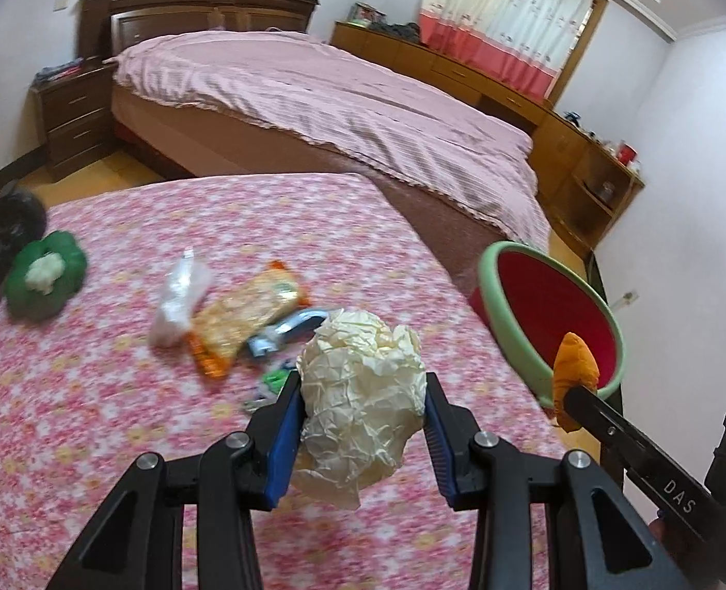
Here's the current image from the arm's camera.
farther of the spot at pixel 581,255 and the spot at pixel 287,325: the spot at pixel 581,255
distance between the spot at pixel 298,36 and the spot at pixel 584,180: 252 centimetres
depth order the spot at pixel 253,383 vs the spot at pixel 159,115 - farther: the spot at pixel 159,115
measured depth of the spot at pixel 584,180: 196 centimetres
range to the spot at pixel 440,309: 29 centimetres
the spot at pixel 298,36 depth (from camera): 182 centimetres
